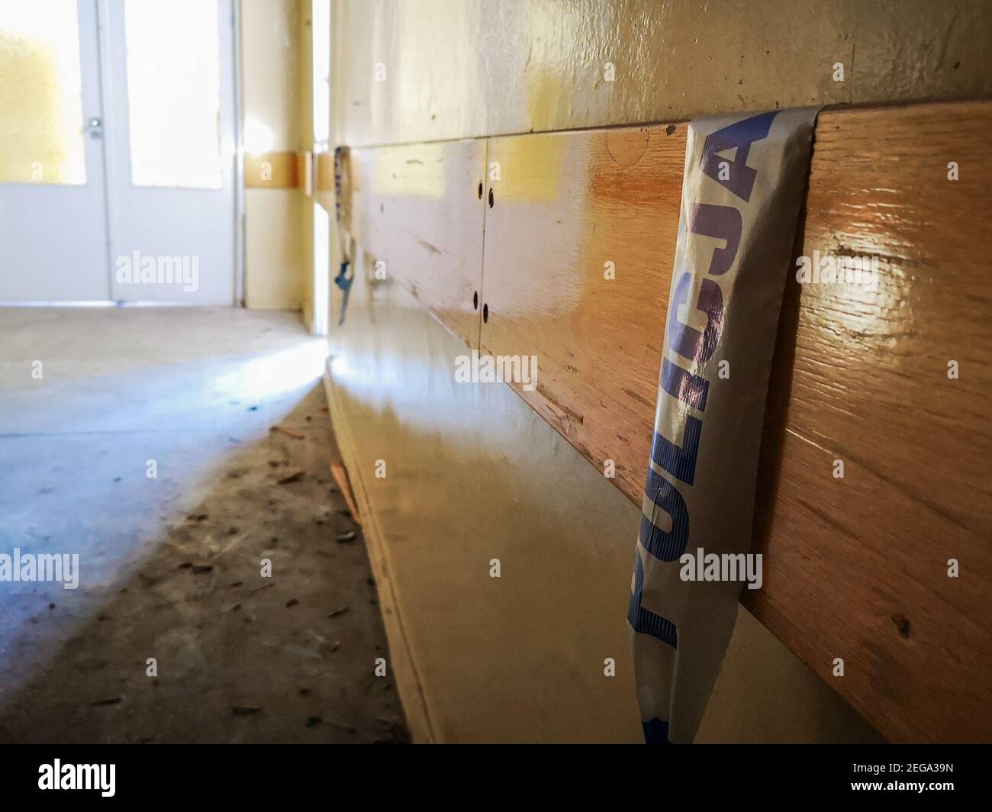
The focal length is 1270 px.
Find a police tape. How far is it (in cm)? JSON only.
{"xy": [711, 405], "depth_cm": 58.9}
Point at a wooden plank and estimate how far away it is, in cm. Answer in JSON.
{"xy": [423, 223], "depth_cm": 132.7}
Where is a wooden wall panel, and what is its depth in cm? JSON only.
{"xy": [574, 288], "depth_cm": 81.2}
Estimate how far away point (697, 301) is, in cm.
60.2
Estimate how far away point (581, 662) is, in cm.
95.5
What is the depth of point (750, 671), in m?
0.729
